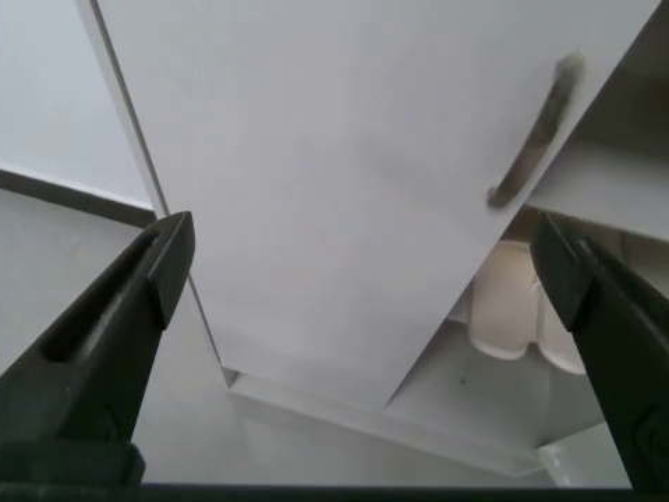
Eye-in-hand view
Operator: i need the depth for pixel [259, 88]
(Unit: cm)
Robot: 26.5
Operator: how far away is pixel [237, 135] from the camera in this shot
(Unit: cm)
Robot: 30.1
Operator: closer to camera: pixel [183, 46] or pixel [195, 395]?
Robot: pixel [183, 46]
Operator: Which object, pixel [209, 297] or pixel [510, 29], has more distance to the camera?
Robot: pixel [209, 297]
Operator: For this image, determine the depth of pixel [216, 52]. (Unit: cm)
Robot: 25.1
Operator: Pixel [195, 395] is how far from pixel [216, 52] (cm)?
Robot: 75.1
